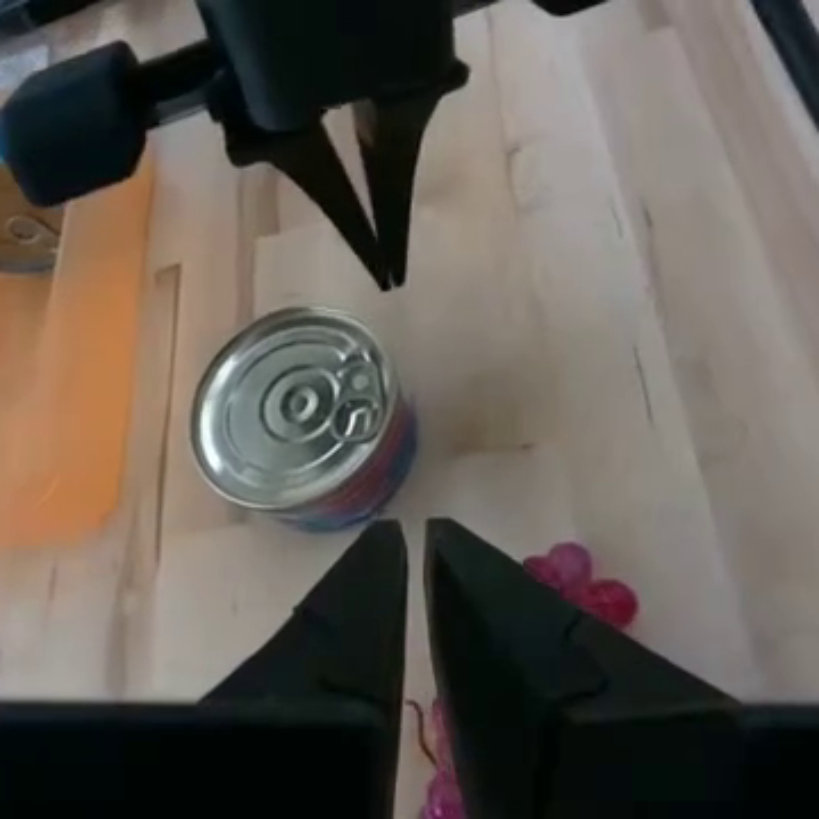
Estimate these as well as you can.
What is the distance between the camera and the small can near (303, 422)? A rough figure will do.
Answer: 28 cm.
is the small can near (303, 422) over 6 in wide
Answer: No.
